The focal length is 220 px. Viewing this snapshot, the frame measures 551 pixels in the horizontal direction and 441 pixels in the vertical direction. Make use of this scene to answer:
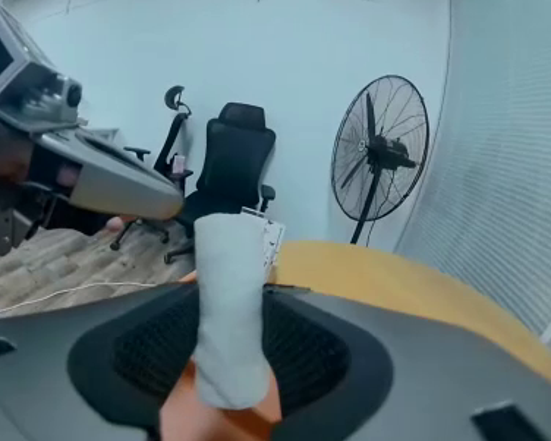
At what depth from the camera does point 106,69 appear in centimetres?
145.5

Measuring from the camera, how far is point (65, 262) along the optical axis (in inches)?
42.59

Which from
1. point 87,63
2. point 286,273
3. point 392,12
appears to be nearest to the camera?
point 286,273

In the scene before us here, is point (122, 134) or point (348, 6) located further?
point (122, 134)

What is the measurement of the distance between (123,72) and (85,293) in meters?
1.962

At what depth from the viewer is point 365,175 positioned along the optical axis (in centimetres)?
126.4

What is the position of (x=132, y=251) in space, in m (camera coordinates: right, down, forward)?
(-1.055, 0.274, 1.461)

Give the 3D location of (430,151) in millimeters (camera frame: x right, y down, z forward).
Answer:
(1043, -404, 1318)

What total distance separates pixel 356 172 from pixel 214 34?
4.968 feet

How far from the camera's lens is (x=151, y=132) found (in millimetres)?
1676

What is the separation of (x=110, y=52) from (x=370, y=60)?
2.412m

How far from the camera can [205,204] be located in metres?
1.483

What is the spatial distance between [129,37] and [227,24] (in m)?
1.039

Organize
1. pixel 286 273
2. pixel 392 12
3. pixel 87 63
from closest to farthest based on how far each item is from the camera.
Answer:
pixel 286 273
pixel 392 12
pixel 87 63

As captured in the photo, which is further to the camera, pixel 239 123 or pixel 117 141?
pixel 117 141

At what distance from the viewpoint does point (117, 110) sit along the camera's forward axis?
1.617 m

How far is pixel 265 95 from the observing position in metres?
1.485

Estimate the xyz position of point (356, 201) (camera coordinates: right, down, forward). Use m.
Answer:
(0.488, -0.103, 1.323)

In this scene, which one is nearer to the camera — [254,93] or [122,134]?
[254,93]

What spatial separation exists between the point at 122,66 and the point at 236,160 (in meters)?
1.537

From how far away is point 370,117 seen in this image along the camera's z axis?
3.755ft

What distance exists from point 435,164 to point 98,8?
135.72 inches

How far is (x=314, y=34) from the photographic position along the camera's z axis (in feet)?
4.190
